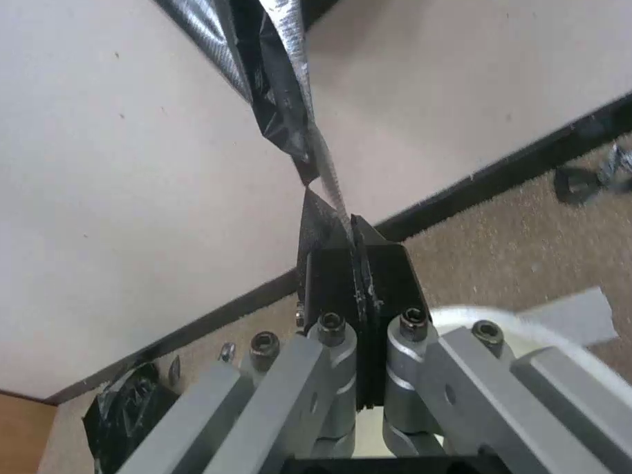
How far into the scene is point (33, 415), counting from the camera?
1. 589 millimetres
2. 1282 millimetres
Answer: 2.
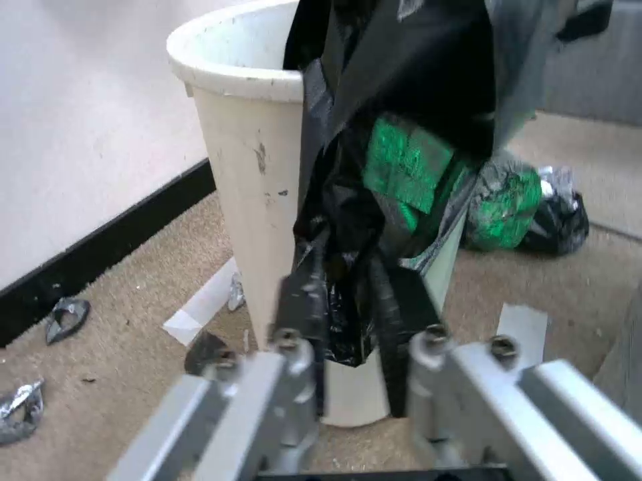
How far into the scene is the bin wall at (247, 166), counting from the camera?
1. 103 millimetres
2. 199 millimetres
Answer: 2.
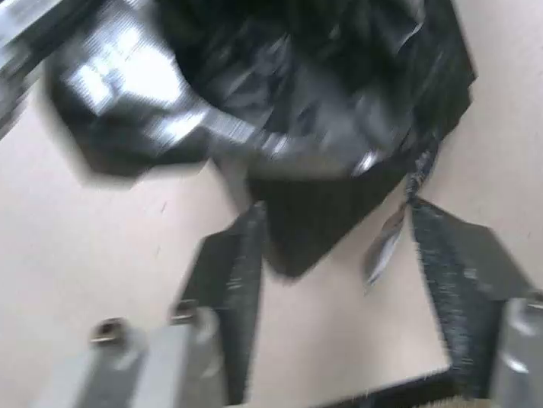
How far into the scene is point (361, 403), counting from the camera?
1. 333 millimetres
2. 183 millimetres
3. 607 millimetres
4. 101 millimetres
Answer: 3.
